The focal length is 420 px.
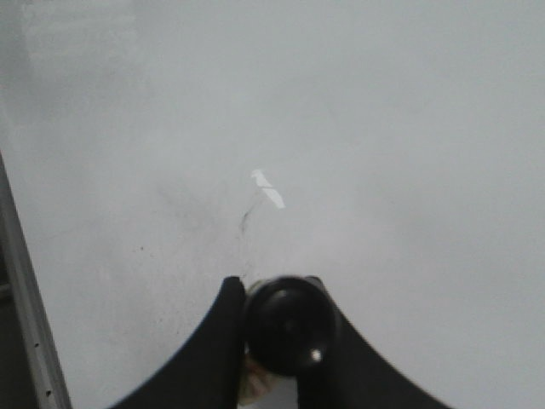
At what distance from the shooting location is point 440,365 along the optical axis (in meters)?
0.173

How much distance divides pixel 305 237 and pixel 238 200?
4.4 cm

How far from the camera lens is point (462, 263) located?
7.31 inches

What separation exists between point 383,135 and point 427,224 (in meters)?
0.053

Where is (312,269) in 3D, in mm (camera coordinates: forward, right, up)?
(203, 21, -36)

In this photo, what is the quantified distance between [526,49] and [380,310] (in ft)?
0.538

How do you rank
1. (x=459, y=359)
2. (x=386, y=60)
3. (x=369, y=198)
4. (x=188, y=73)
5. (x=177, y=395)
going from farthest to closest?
(x=188, y=73), (x=386, y=60), (x=369, y=198), (x=459, y=359), (x=177, y=395)

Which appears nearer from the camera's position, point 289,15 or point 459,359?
point 459,359

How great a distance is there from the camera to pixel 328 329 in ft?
0.259

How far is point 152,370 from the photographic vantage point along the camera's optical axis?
0.211 metres

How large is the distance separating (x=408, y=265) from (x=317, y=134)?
8.6 cm

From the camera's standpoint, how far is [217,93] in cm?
26.5

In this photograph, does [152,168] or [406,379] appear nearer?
[406,379]

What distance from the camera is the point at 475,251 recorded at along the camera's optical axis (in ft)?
0.610

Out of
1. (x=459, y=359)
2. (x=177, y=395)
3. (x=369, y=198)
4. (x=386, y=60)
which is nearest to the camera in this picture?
(x=177, y=395)

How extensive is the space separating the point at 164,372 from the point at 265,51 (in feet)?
0.764

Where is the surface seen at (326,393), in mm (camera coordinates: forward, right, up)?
(68, 9, -32)

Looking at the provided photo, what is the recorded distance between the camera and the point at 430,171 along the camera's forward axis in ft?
0.679

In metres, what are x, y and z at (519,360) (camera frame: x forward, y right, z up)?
(0.165, 0.098, -0.064)

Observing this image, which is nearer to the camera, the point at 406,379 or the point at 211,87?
the point at 406,379

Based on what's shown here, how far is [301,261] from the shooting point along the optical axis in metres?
0.206

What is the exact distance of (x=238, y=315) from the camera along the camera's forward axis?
8.8 centimetres

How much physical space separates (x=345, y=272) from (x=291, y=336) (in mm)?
126
